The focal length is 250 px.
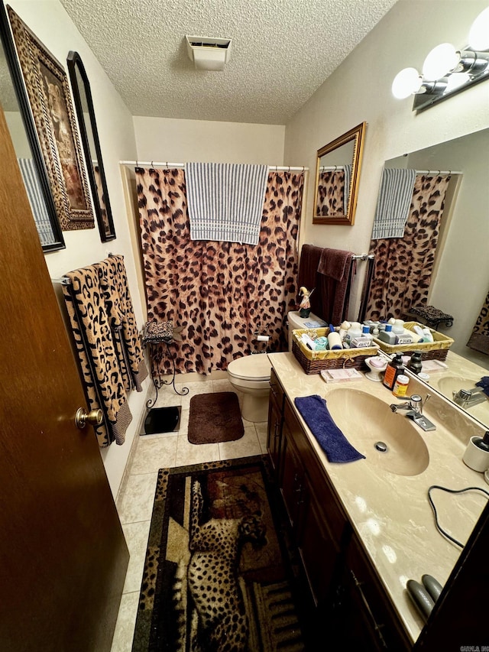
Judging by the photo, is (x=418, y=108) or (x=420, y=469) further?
(x=418, y=108)

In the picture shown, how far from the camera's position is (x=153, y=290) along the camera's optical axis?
224 cm

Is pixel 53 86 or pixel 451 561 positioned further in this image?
pixel 53 86

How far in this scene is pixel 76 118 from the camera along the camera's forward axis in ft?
3.99

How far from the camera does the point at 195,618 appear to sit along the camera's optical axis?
3.43ft

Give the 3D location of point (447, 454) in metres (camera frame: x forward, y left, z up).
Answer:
(0.84, -0.69, -0.44)

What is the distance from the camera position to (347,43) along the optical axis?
1.38 metres

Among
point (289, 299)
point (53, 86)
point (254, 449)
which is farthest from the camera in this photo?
point (289, 299)

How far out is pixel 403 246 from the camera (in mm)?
1233

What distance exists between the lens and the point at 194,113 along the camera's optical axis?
2203 millimetres

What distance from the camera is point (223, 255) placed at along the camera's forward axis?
221 cm

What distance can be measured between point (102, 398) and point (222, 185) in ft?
5.82

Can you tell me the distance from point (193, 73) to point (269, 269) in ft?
4.70

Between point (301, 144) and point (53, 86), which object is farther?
point (301, 144)

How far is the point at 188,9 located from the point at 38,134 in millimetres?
956

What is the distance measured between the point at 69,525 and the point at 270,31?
7.40 feet

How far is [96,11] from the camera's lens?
3.82 feet

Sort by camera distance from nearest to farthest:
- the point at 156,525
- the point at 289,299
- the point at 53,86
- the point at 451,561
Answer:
the point at 451,561 < the point at 53,86 < the point at 156,525 < the point at 289,299

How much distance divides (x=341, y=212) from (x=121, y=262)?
146cm

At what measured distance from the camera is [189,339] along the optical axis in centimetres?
246

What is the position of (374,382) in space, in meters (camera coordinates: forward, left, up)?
(1.22, -0.64, -0.28)

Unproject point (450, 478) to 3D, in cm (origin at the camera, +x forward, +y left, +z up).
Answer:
(76, -63, -47)

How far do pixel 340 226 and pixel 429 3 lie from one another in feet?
3.07
